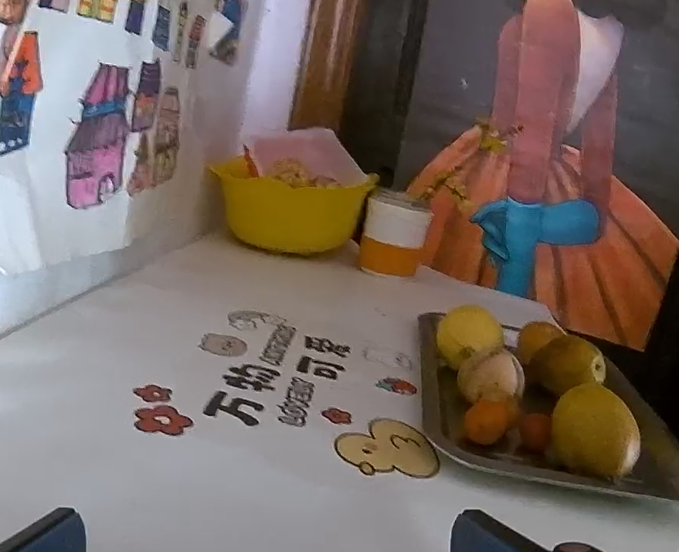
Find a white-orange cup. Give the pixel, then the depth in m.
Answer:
(393,232), 0.703 m

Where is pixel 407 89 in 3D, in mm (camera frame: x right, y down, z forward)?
(129, -344, 1011)

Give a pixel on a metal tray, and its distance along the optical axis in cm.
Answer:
(658,465), 35.0 cm

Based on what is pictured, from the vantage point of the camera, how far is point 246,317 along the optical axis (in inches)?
18.52

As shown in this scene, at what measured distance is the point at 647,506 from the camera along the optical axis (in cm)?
29.6

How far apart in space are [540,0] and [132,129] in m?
0.855

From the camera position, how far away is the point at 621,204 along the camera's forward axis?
1.014m

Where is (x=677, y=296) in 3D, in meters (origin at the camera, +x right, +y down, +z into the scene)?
(0.701, 0.012, 1.037)

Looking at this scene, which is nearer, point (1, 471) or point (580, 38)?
point (1, 471)

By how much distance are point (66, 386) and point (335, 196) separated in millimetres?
440

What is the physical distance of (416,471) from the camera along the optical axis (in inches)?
11.35

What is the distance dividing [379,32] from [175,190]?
59.2 centimetres

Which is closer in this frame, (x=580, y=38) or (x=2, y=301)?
(x=2, y=301)

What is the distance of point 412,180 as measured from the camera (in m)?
1.047

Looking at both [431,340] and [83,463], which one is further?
[431,340]

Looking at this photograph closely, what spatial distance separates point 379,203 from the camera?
703 mm

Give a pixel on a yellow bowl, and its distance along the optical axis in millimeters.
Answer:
[291, 209], 665 millimeters

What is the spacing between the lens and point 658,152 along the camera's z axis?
985 mm

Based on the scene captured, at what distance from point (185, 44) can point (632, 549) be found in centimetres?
56.3

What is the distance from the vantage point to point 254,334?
435 mm
